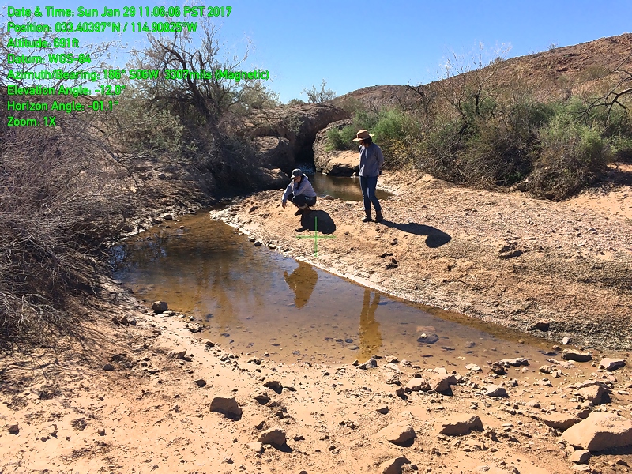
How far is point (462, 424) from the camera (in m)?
3.846
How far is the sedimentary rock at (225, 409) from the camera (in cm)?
425.5
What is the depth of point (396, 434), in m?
3.739
